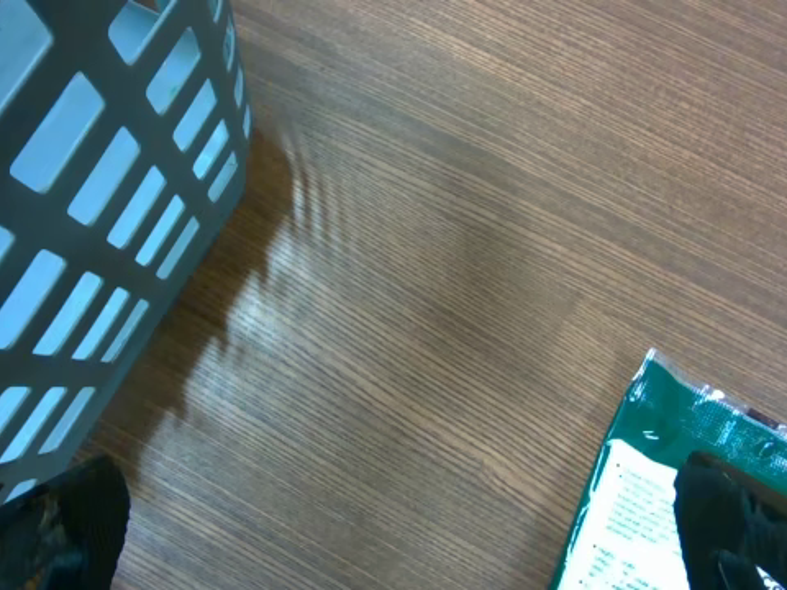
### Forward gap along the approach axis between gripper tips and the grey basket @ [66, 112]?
The grey basket @ [66, 112] is 5 centimetres ahead.

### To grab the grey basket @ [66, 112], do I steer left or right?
Looks like left.

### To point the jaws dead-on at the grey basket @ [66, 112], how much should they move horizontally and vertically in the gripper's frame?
Go 7 centimetres left and 6 centimetres up.

